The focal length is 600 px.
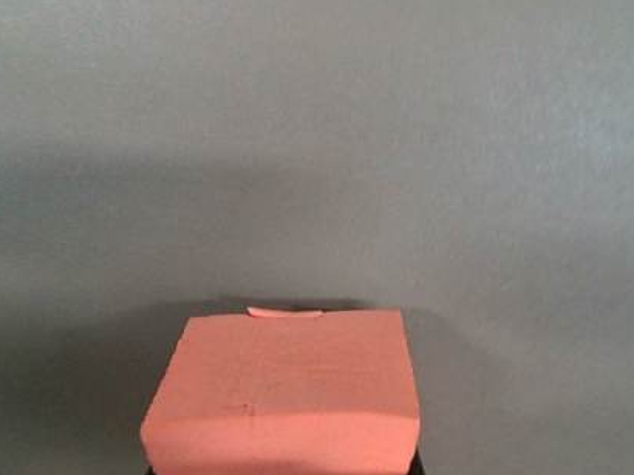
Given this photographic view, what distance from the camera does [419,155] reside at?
0.607 ft

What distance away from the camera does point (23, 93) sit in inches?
7.47

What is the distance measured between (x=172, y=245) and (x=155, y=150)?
0.099 feet

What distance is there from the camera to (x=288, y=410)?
12.8 cm

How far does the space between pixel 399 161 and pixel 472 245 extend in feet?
0.114

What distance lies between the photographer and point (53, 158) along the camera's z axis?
192mm

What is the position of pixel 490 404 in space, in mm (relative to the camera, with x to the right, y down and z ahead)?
(56, 54, 192)

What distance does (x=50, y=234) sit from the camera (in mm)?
195

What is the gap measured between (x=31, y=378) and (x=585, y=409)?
18.3 centimetres

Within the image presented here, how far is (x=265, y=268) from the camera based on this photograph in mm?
192

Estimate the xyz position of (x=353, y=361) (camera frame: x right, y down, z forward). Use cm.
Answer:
(0.9, 3.0, 14.5)

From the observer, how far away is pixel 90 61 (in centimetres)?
18.7

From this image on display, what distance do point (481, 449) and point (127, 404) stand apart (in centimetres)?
11.8

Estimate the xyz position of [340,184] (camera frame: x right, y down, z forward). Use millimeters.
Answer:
(8, -16, 188)

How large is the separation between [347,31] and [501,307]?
9.8cm

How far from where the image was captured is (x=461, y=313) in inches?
7.45

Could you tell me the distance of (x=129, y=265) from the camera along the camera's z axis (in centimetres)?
19.4

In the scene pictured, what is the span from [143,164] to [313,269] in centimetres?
6.3
